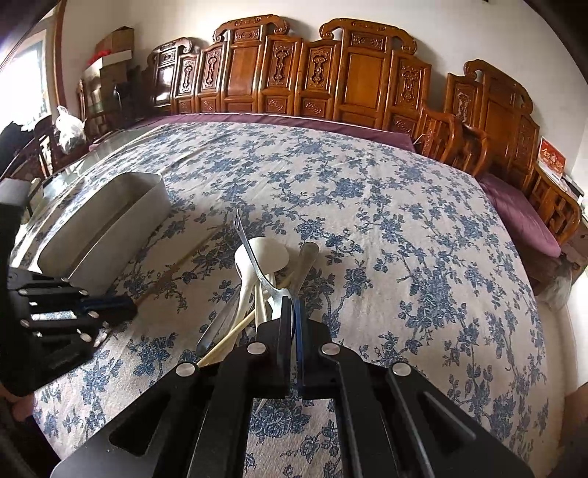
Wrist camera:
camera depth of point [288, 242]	0.254 meters
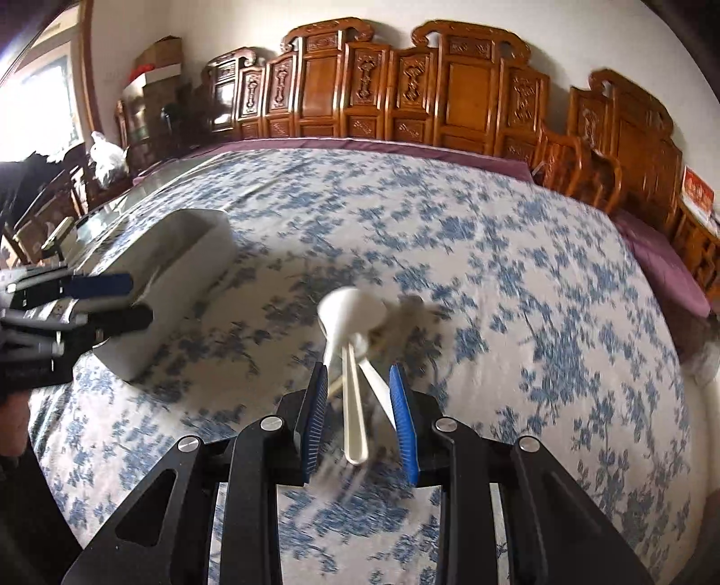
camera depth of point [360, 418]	0.165 meters
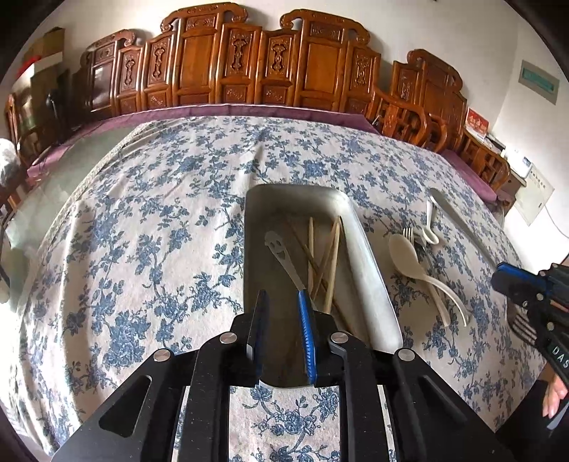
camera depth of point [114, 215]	0.256 meters
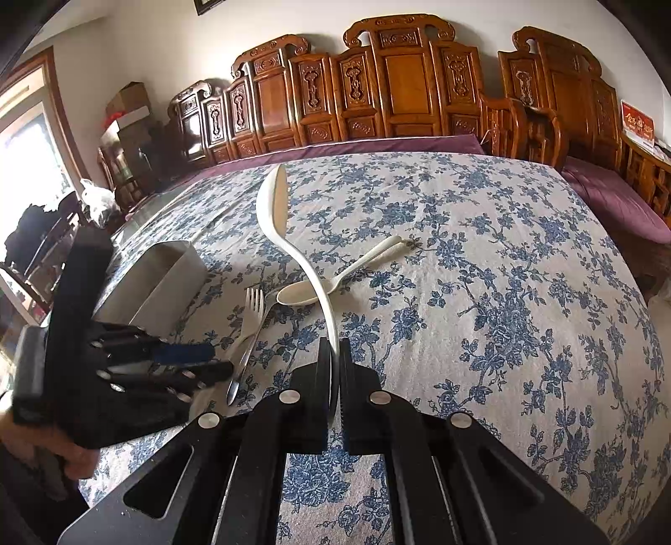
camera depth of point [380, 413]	0.072 meters
